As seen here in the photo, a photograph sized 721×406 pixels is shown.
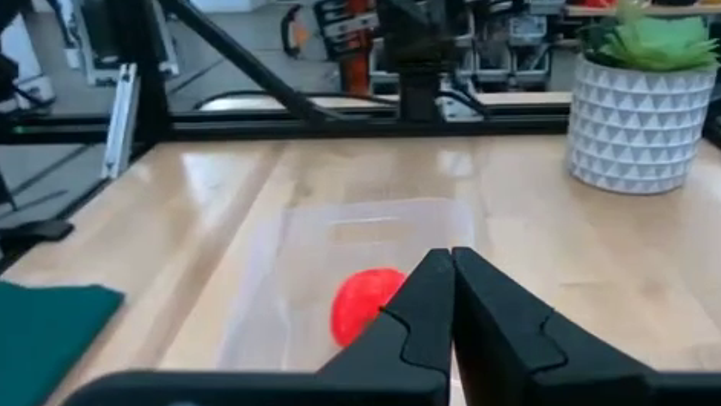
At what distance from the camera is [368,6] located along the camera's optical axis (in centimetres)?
43.2

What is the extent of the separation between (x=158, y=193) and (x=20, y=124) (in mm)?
324

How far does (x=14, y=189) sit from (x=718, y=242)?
9.567 feet

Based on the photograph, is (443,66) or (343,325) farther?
(443,66)

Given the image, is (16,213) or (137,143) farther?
(16,213)

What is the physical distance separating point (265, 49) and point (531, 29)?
7.238 ft

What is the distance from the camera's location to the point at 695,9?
1.954 metres

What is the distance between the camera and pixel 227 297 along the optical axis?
395mm

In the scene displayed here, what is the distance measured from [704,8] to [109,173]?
2343mm

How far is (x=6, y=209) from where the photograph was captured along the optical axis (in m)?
2.362

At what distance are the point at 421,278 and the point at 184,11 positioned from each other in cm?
62.3

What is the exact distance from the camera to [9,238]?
1.624ft

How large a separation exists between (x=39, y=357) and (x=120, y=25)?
438mm

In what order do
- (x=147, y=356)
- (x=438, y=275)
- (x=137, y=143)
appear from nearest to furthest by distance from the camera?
(x=438, y=275), (x=147, y=356), (x=137, y=143)

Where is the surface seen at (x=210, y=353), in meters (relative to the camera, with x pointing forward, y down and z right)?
(0.346, 0.101, -0.100)

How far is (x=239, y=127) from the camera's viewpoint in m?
0.687

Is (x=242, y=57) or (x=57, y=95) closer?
(x=242, y=57)

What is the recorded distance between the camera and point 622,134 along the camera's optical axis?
0.466 m

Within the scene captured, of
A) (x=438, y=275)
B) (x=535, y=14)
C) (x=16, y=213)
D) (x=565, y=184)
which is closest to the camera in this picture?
(x=438, y=275)

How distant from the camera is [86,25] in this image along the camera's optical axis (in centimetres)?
300.0

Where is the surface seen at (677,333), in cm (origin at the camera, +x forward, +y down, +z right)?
(32.5, 8.9, 21.7)

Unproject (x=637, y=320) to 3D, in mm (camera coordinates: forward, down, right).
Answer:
(338, 83, 196)

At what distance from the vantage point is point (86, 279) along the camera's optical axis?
0.430 metres
